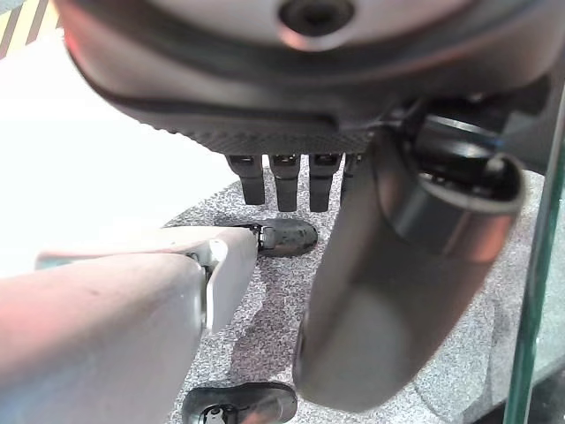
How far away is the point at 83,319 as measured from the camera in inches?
3.09

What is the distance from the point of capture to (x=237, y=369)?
439mm

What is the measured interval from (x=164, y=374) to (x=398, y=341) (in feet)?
0.332

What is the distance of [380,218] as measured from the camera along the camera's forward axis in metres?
0.052

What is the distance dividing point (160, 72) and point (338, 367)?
3.23 inches

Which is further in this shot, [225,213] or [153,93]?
[225,213]

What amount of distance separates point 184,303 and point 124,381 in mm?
51

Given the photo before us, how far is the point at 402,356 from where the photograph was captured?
66 millimetres

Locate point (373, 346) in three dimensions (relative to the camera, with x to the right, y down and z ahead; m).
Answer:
(0.019, 0.031, 0.066)

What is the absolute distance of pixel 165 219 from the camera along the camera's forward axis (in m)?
0.440

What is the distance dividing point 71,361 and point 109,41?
2.97 inches

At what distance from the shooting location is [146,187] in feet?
1.440

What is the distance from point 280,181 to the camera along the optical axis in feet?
0.560

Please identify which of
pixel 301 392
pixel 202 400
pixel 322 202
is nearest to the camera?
pixel 301 392

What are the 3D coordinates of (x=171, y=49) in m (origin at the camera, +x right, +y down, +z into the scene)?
(-0.022, -0.030, 0.046)

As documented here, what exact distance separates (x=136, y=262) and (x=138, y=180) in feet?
1.208

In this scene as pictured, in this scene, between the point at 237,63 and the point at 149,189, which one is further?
the point at 149,189

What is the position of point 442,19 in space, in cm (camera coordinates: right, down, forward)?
(2.1, -3.0, 3.9)

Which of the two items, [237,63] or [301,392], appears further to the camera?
[301,392]

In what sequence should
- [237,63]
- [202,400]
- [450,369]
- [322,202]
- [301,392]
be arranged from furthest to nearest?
[450,369] → [202,400] → [322,202] → [301,392] → [237,63]

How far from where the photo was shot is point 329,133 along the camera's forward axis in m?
0.064

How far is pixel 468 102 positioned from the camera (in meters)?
0.049

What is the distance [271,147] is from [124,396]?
9.2cm
